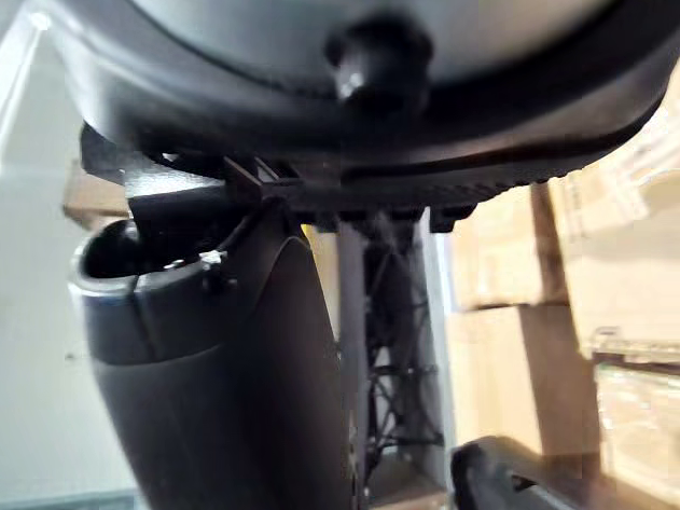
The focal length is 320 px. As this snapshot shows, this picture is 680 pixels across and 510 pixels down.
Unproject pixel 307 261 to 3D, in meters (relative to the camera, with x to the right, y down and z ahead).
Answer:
(-0.008, 0.002, 0.079)

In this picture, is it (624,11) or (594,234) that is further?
(594,234)

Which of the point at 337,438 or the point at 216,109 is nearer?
the point at 216,109

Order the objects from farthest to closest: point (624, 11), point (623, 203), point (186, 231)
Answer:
point (623, 203) → point (186, 231) → point (624, 11)

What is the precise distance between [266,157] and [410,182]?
0.100ft

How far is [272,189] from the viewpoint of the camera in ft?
0.24

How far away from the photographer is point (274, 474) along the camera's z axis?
0.07 metres

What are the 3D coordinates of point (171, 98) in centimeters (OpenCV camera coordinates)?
(-2.6, -2.4, 5.2)

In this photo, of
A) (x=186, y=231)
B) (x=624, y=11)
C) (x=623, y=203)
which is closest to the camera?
(x=624, y=11)

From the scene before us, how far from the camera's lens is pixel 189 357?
5.5cm

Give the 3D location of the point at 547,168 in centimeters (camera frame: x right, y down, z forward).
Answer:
(4.2, -1.7, 6.6)

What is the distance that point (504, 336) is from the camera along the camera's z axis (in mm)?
298

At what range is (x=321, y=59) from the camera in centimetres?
4.8

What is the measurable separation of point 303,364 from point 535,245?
0.27 metres

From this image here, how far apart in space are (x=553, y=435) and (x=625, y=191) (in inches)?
7.63

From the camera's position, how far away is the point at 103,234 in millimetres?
68

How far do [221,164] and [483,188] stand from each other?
0.06 metres

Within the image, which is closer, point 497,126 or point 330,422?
point 497,126

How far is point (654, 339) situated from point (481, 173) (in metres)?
0.20

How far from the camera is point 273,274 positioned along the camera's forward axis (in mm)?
66

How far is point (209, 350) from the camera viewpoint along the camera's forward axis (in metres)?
0.06

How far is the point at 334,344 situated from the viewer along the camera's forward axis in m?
0.09
